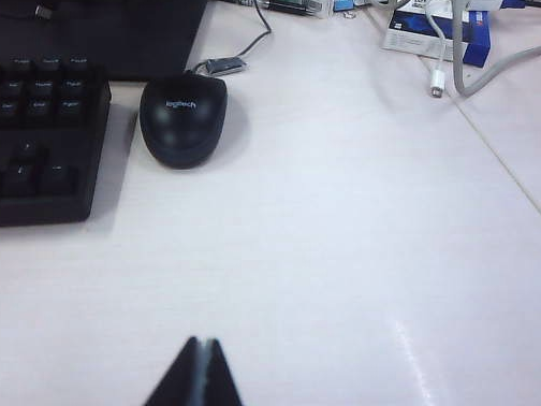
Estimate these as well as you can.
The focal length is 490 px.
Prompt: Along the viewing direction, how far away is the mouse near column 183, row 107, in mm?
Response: About 330 millimeters.

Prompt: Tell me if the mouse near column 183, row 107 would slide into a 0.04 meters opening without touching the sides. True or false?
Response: False.

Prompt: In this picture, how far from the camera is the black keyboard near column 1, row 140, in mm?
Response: That's 298 millimeters.

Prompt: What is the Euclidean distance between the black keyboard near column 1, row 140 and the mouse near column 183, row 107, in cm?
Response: I get 11 centimeters.

